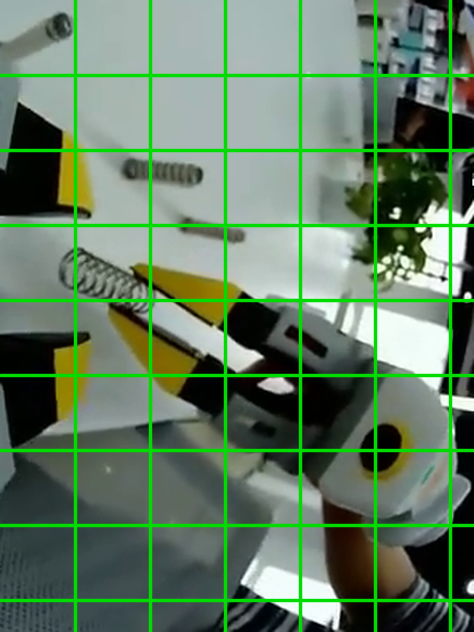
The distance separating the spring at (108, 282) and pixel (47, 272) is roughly 6 centimeters.
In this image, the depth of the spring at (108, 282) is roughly 15 centimeters.
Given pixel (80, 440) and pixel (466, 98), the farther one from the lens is pixel (466, 98).
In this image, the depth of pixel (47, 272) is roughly 18 centimeters.
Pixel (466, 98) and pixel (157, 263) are 541 centimeters apart.
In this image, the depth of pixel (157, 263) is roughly 28 centimeters.
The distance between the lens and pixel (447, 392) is 401 centimeters.
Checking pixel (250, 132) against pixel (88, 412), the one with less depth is pixel (88, 412).
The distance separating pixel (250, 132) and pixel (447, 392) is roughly 486 centimeters.
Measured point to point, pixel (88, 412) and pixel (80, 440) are 7 centimeters apart.
